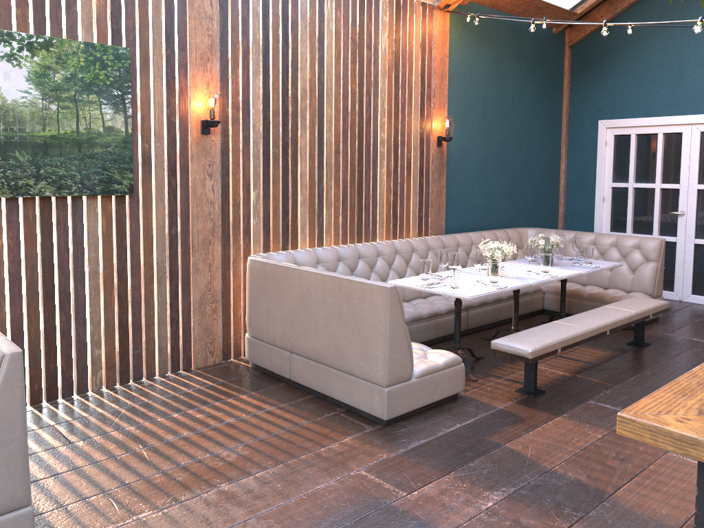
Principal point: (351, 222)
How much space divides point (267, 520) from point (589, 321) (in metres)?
3.00

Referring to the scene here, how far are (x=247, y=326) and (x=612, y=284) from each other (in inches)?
158

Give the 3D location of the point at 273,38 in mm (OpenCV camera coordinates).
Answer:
(-642, -1502, 4961)

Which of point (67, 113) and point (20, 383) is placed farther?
point (67, 113)

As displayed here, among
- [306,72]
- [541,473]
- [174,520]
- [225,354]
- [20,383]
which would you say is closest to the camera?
[20,383]

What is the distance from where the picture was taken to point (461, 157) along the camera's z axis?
6796 mm

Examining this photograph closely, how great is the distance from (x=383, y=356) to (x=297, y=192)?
2051 millimetres

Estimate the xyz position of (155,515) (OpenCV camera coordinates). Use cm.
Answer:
(-87, 129, 269)

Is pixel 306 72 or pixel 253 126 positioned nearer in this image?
pixel 253 126

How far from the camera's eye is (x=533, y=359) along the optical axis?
395cm

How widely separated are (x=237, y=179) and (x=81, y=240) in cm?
127

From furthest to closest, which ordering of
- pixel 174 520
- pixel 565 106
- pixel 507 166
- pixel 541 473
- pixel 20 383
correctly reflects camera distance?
pixel 565 106, pixel 507 166, pixel 541 473, pixel 174 520, pixel 20 383

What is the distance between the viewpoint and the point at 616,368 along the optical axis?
4765 millimetres

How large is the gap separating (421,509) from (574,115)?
6622 millimetres

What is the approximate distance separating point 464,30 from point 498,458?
4.82 m

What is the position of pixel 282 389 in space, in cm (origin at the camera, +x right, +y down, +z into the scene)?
(-48, 116, 426)

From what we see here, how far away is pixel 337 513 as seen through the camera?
2.72m

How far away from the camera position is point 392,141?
236 inches

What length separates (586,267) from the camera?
217 inches

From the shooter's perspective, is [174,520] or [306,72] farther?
[306,72]

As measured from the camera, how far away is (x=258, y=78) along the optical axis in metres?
4.89

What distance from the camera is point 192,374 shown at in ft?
14.9

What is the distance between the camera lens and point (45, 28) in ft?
12.5
